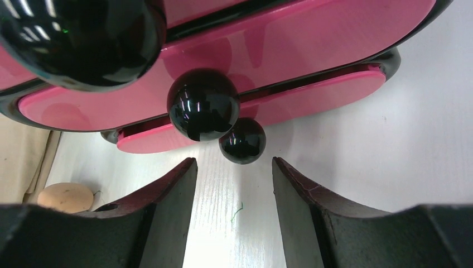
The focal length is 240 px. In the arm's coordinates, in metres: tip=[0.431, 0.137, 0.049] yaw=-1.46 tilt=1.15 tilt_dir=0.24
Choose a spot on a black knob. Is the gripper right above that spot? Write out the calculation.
Black knob: pixel (242, 143)
Going straight down, the gripper lands at: (232, 161)
Offset right in the image ≈ 0.008 m
Offset up in the image ≈ 0.009 m
Image right, in the arm's axes = (cos(yaw), sin(yaw)) = (cos(-1.46), sin(-1.46)) = (0.111, -0.994)
Image up, in the arm's axes = (-sin(yaw), cos(yaw)) = (0.994, 0.111)
Move = offset right × image right + offset up × image up = 0.008 × (0.111, -0.994) + 0.009 × (0.994, 0.111) = (0.010, -0.007) m
New position = tip + move = (0.431, 0.137) + (0.010, -0.007) = (0.441, 0.130) m
Distance to move = √(0.010² + (-0.007)²) = 0.012 m
Lined up (within 0.02 m)? 0.012 < 0.02, so yes
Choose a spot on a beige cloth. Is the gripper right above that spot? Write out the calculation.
Beige cloth: pixel (28, 142)
Going straight down, the gripper lands at: (232, 161)
Offset right in the image ≈ -0.206 m
Offset up in the image ≈ 0.027 m
Image right, in the arm's axes = (cos(yaw), sin(yaw)) = (cos(-1.46), sin(-1.46)) = (0.111, -0.994)
Image up, in the arm's axes = (-sin(yaw), cos(yaw)) = (0.994, 0.111)
Move = offset right × image right + offset up × image up = -0.206 × (0.111, -0.994) + 0.027 × (0.994, 0.111) = (0.004, 0.208) m
New position = tip + move = (0.431, 0.137) + (0.004, 0.208) = (0.435, 0.345) m
Distance to move = √(0.004² + 0.208²) = 0.208 m
Lined up (within 0.02 m)? 0.208 ≥ 0.02, so no
